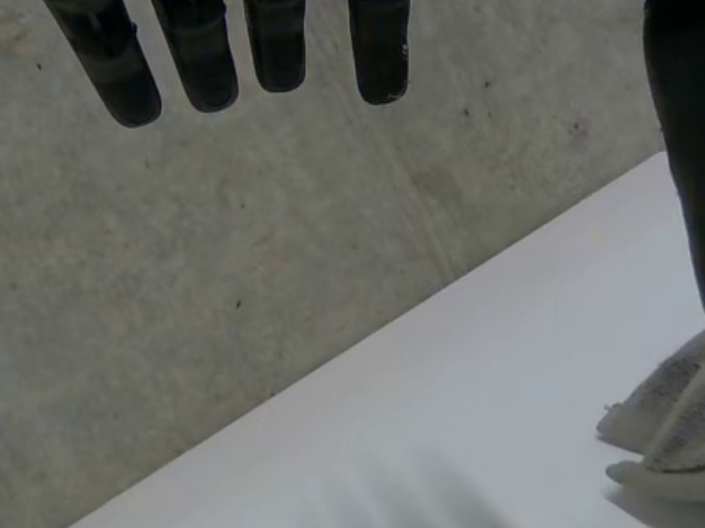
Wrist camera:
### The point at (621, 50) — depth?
Its depth is about 69.3 cm.

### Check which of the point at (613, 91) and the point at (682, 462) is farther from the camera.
The point at (613, 91), I'd say.

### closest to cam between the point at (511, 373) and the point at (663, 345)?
That's the point at (663, 345).

